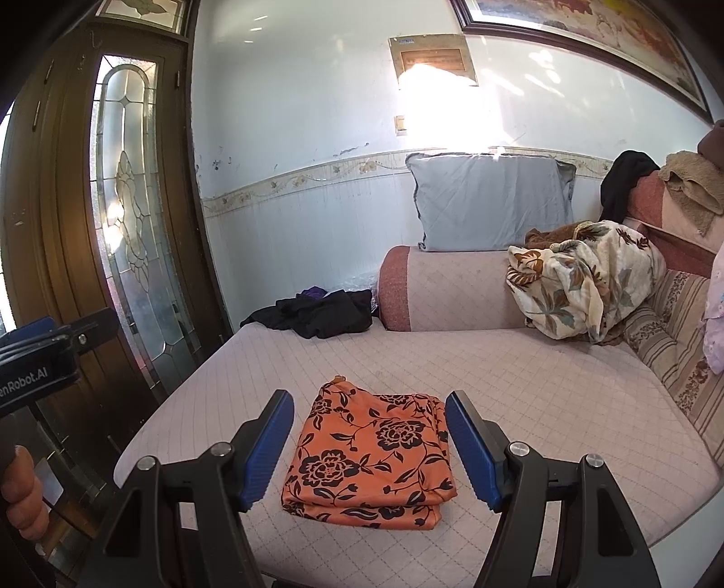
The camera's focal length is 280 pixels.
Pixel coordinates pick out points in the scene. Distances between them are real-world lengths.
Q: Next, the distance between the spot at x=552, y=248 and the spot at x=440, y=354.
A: 45.6 cm
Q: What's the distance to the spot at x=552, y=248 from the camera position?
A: 65.2 cm
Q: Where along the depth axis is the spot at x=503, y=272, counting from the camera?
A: 78.3 cm
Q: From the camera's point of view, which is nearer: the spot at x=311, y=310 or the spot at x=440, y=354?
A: the spot at x=440, y=354
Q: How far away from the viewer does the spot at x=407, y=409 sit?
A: 46.2 cm
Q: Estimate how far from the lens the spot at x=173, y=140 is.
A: 82.0 cm
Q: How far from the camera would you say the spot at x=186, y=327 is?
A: 102.1 cm
